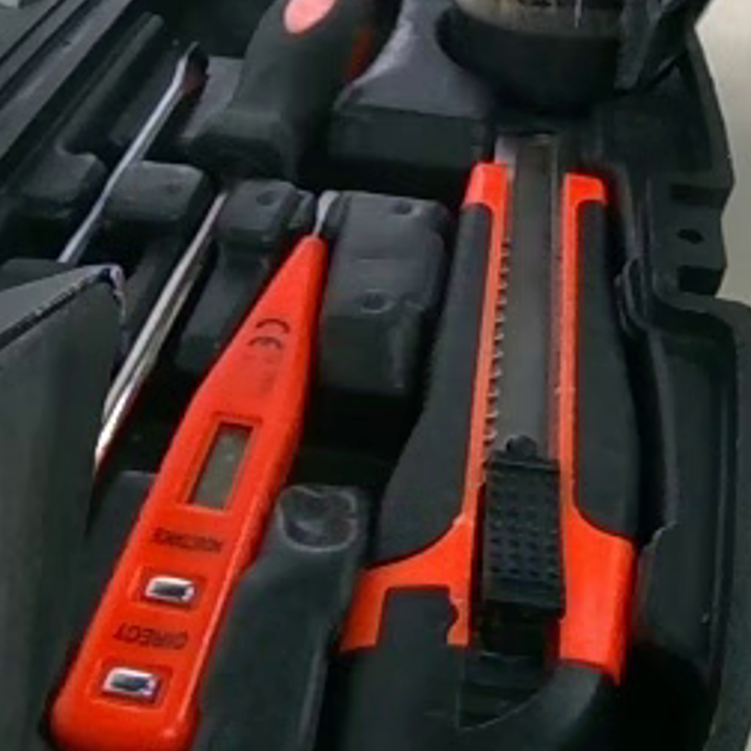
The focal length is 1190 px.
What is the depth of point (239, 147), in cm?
23.4
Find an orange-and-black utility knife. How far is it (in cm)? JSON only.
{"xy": [514, 484], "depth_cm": 17.2}
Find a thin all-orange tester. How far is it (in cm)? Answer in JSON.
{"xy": [201, 502], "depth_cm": 16.6}
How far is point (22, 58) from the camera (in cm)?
25.4
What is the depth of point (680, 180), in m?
0.229
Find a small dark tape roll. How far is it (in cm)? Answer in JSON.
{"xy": [531, 40], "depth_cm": 26.9}
